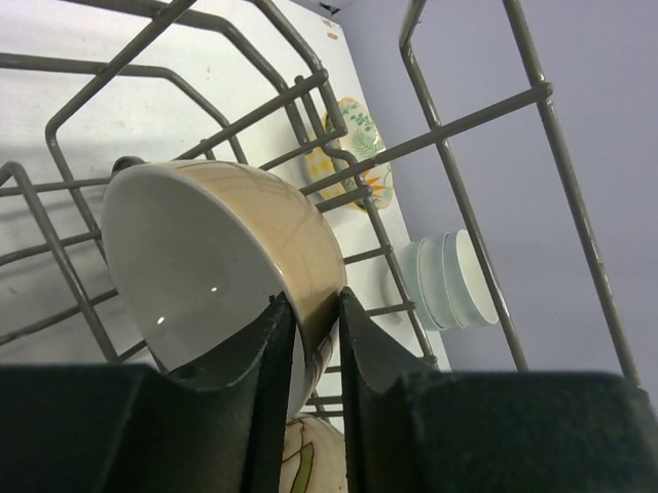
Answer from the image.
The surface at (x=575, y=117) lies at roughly 56.1 cm from the camera.
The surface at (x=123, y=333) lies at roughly 22.8 cm from the camera.
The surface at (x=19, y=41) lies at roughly 21.7 cm from the camera.
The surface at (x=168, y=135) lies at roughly 28.7 cm from the camera.
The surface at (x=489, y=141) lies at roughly 61.5 cm from the camera.
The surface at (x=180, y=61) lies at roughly 31.2 cm from the camera.
